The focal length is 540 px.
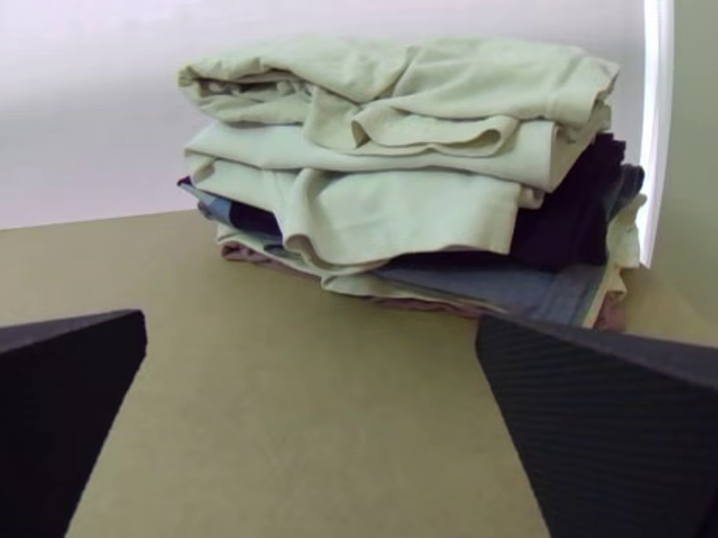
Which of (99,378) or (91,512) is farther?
(91,512)

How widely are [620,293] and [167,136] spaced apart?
49.3cm

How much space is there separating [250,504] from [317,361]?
0.359 feet

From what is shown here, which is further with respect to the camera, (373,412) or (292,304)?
(292,304)

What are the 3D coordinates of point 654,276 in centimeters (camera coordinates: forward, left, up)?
(35.0, -21.6, -1.2)

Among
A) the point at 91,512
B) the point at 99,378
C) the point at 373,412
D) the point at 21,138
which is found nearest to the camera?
the point at 99,378

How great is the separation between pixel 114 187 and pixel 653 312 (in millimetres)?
570

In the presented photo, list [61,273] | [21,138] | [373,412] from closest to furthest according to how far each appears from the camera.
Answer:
[373,412] < [61,273] < [21,138]

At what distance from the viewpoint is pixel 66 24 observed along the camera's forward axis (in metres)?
0.496

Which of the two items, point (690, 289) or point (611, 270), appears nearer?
point (611, 270)

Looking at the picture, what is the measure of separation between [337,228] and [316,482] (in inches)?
5.95

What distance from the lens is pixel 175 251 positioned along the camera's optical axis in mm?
460

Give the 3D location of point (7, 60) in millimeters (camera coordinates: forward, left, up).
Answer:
(500, 417, 237)

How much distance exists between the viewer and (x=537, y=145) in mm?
247

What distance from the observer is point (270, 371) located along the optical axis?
31.1 centimetres

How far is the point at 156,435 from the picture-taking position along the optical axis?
0.863 feet

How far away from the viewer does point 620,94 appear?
631mm

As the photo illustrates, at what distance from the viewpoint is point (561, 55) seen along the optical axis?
274 millimetres

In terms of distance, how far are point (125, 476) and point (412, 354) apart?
17.5 centimetres

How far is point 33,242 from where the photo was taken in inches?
19.30

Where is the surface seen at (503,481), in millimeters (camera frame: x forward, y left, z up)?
(228, -67, -99)

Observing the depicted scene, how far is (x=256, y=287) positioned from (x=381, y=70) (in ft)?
0.600

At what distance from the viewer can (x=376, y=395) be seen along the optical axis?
28.9 cm
